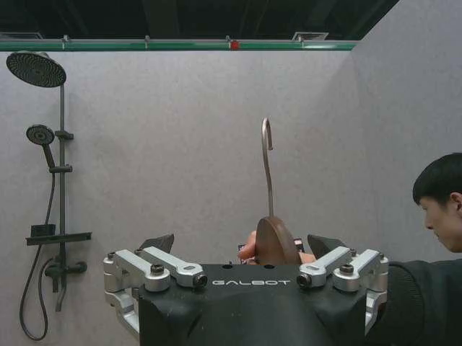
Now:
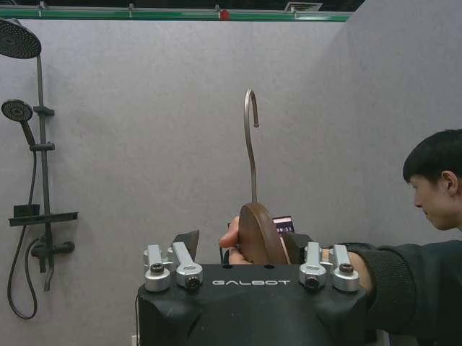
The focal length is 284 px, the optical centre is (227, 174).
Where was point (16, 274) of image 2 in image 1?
[29, 295]
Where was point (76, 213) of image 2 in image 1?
[89, 234]
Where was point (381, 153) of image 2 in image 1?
[391, 176]
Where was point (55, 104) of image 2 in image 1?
[75, 129]
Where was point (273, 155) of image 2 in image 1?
[283, 178]
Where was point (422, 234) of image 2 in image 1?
[437, 258]
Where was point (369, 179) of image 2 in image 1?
[379, 201]
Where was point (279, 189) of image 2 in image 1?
[289, 211]
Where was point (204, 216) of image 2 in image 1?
[215, 238]
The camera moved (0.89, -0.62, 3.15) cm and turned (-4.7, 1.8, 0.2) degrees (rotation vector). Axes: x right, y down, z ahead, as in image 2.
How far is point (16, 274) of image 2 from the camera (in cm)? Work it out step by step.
Match in image 1: (29, 295)
Lens distortion: small
Corrected for the turn = (29, 295) rotated by (4.7, -1.8, -0.2) degrees = (22, 271)
Parallax in x = 22 - 16 = 6 px, too small to triangulate
Depth ≈ 142.8 cm
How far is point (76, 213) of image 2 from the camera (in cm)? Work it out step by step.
Match in image 1: (89, 234)
Lens distortion: small
Corrected for the turn = (89, 234) rotated by (4.7, -1.8, -0.2) degrees = (80, 211)
Parallax in x = 80 - 76 = 4 px, too small to triangulate
Depth ≈ 144.1 cm
